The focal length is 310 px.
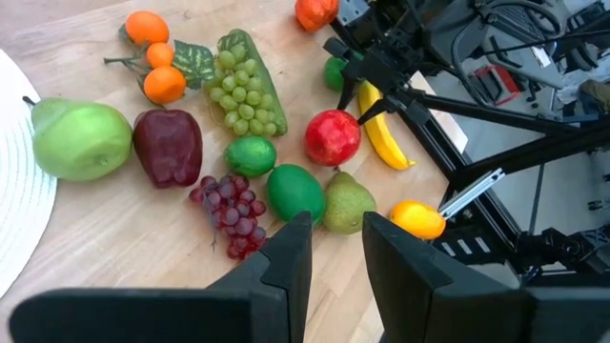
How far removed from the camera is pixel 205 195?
0.329 meters

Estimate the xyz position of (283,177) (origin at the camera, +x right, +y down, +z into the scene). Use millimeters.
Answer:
(-29, 4, 372)

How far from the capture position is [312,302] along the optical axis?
15.54 inches

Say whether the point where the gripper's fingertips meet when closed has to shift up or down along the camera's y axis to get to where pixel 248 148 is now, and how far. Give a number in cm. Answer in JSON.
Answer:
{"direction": "up", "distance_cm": 5.0}

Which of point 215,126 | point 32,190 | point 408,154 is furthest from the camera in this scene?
point 408,154

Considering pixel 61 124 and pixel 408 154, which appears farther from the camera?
pixel 408 154

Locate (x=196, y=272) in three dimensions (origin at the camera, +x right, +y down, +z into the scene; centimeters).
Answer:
(-11.8, 10.4, 32.9)

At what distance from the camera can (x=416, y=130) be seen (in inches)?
25.02

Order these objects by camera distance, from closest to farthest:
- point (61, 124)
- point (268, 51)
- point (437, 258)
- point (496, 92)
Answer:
1. point (437, 258)
2. point (61, 124)
3. point (268, 51)
4. point (496, 92)

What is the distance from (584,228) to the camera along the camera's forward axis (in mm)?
3354

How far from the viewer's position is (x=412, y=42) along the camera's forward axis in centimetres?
40.4

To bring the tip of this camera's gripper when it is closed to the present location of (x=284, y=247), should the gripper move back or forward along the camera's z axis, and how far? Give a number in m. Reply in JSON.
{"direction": "back", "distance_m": 0.033}

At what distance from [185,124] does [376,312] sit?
363 millimetres

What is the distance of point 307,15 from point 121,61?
297mm

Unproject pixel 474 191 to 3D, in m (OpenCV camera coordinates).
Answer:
(0.320, 0.034, 0.589)

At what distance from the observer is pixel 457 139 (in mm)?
730

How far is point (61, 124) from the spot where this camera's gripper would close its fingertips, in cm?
25.8

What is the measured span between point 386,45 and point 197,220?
1.077ft

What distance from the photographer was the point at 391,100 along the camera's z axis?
433mm

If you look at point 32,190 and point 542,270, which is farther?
point 542,270

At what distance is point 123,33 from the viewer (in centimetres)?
36.5

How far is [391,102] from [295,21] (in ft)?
0.810

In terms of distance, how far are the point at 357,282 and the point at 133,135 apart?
343 mm

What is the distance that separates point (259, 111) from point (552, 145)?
489 millimetres

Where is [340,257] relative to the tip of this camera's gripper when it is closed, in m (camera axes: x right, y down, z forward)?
(0.038, 0.100, 0.332)

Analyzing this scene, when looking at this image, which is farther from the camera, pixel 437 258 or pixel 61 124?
pixel 61 124

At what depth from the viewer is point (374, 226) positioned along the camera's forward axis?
0.299 ft
